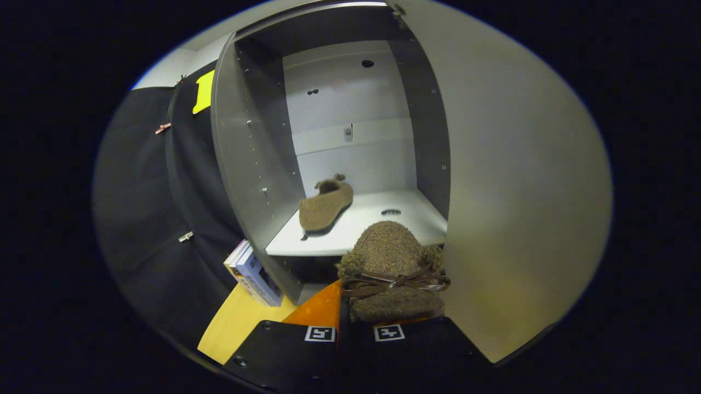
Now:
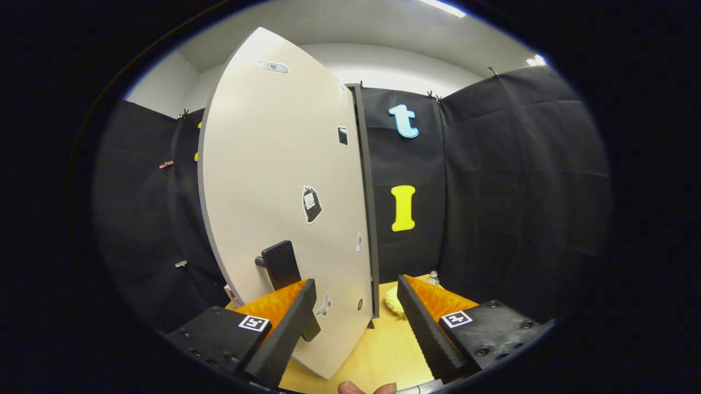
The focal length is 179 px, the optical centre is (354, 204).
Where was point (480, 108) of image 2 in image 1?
out of view
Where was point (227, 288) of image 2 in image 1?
[228, 263]
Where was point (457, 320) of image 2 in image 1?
on the gripper
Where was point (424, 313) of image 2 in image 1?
on the gripper
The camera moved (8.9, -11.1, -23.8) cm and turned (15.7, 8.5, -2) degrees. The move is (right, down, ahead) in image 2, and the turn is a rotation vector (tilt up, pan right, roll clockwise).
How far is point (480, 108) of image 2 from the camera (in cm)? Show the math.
Same point in image 1: out of view, so can't triangulate
Estimated depth ≈ 68.2 cm
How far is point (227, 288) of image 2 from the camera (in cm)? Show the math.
Same point in image 1: (228, 263)
Lens distortion: too large to triangulate
Estimated depth ≈ 51.7 cm
